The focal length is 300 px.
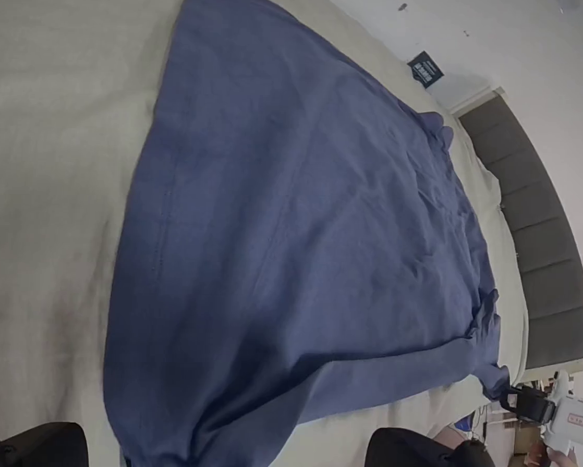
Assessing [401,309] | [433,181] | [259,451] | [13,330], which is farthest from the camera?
[433,181]

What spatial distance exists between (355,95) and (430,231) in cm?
19.0

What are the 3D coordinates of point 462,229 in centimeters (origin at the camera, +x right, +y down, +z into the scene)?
(29.9, -1.9, 47.4)

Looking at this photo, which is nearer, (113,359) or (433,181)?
(113,359)

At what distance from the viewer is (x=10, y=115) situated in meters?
0.098

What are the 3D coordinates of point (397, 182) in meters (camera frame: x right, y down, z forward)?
(0.118, -0.058, 0.318)

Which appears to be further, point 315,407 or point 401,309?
point 401,309

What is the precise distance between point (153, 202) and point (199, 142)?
55 millimetres

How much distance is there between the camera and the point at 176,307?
12.3 centimetres

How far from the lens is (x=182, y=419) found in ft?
0.342

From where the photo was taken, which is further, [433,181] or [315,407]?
[433,181]

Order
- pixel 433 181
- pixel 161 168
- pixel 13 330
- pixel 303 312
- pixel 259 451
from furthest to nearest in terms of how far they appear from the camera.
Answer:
pixel 433 181
pixel 303 312
pixel 161 168
pixel 259 451
pixel 13 330

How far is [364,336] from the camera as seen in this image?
20.2 centimetres

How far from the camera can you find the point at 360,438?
0.576 feet

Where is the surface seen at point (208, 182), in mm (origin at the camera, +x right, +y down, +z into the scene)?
(-44, -29, 159)

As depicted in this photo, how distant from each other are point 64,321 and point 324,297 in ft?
0.484

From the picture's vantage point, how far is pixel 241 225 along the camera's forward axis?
16.1 centimetres

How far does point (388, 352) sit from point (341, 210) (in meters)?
0.118

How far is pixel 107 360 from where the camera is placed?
0.310 ft

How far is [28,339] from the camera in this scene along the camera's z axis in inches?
3.03

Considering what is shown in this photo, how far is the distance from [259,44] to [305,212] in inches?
7.49

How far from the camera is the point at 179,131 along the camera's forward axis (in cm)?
16.2

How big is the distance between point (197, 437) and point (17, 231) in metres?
0.124
